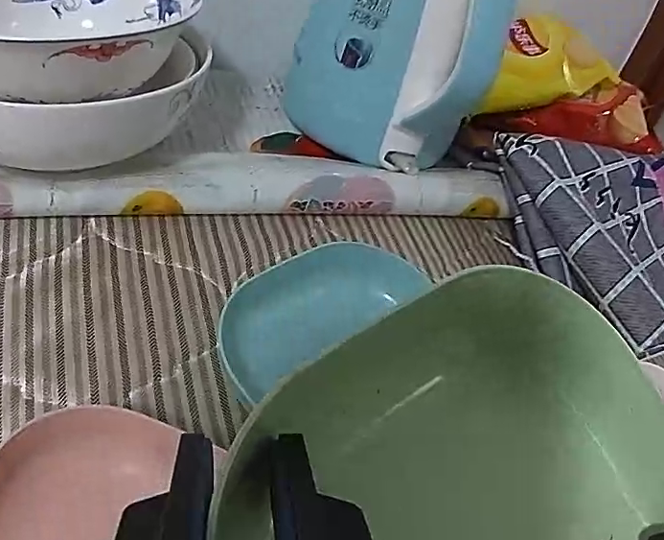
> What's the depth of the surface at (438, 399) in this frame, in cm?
approximately 16.3 cm
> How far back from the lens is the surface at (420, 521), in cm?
approximately 14.8 cm
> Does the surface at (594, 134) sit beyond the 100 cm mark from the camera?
no
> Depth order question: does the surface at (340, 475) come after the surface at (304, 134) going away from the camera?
no
